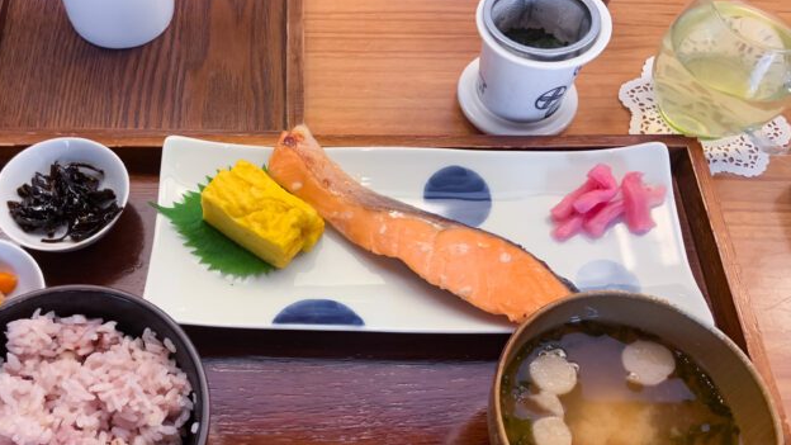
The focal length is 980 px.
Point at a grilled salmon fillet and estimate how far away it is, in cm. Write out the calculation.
Position in the image: (417, 235)
Edge pixels: (270, 156), (546, 303)
Span in pixels = sqrt((546 - 270)^2 + (303 - 156)^2) = 313 px
Real span: about 14.7 cm
Depth = focal length * real span / span in pixels = 980 * 14.7 / 313 = 46.0 cm
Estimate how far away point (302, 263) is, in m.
0.471
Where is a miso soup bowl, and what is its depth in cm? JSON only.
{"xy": [728, 384], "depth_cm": 38.8}
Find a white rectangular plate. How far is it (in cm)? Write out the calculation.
Position in the image: (392, 278)
Edge pixels: (148, 266), (677, 225)
Span in pixels = sqrt((677 - 148)^2 + (266 - 225)^2) = 531 px
Real span: about 25.2 cm
Depth = focal length * real span / span in pixels = 980 * 25.2 / 531 = 46.5 cm
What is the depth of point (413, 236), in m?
0.462
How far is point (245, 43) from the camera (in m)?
0.557
